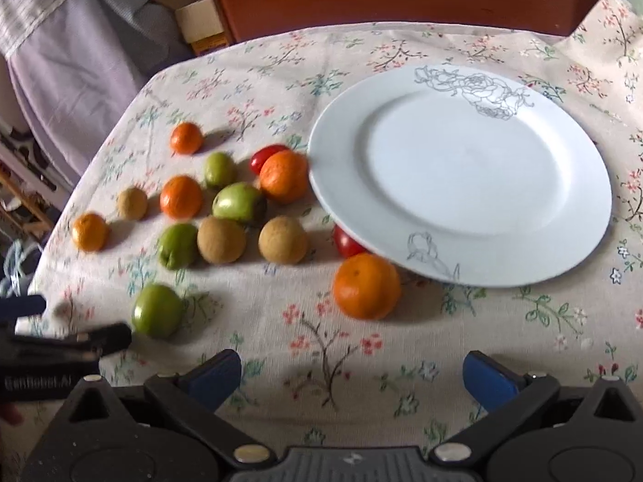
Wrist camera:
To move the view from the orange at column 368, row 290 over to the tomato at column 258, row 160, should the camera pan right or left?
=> left
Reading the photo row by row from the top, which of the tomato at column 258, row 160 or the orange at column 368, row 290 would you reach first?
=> the tomato
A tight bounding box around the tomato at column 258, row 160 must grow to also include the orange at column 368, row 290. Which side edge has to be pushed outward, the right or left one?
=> right
